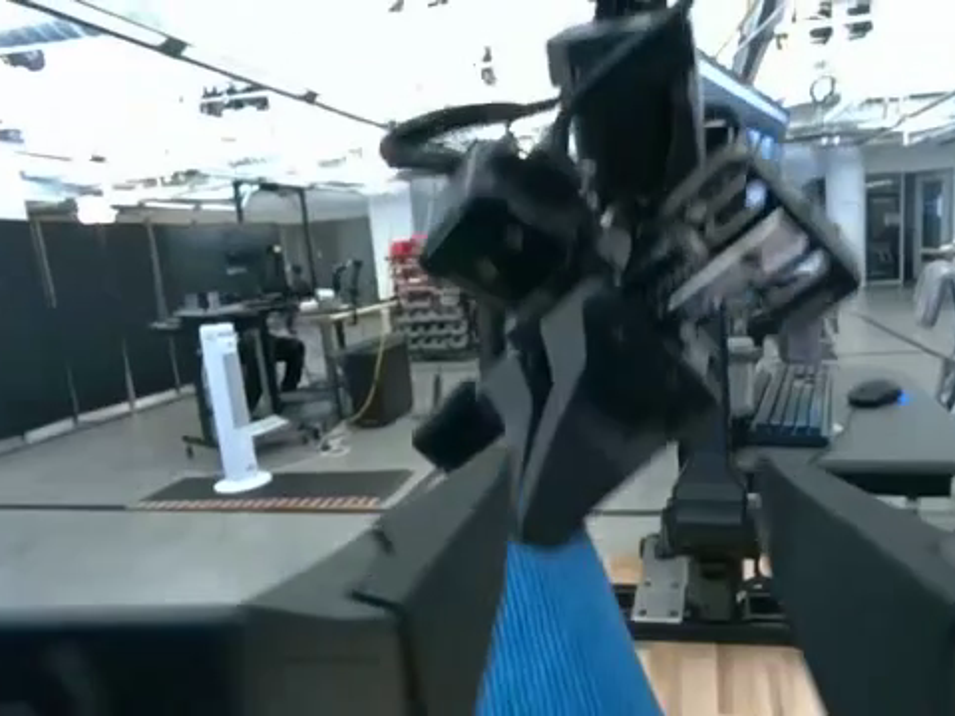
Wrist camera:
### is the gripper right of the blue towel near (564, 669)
yes

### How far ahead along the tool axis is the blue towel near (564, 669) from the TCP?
I'd say 0.7in.

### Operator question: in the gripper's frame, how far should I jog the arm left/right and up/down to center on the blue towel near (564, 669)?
You'd move 0.5in to the left and 2.4in down.

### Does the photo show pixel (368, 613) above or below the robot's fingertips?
Pixel (368, 613) appears below the robot's fingertips in the photo.

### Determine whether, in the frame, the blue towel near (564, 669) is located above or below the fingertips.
In the frame, the blue towel near (564, 669) is below the fingertips.

